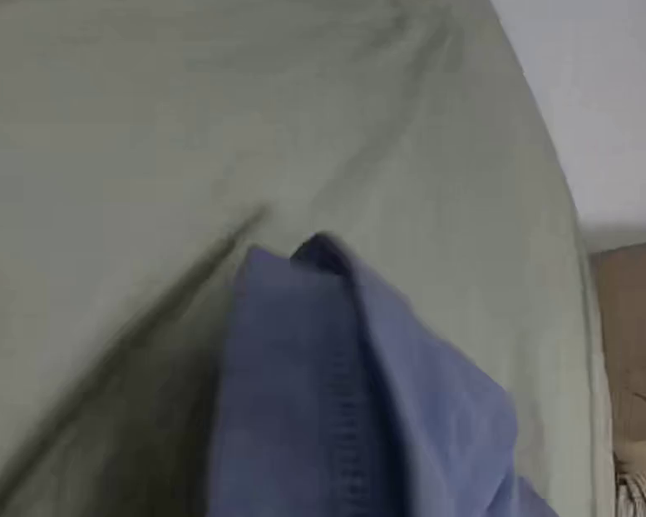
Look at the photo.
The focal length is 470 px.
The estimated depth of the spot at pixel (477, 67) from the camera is 42.9 cm.
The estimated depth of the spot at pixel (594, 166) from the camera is 104.6 cm.
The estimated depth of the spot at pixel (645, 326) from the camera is 98.0 cm.
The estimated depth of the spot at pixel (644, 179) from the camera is 102.1 cm.
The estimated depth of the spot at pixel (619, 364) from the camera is 95.5 cm.
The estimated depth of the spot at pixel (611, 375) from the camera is 94.8 cm.
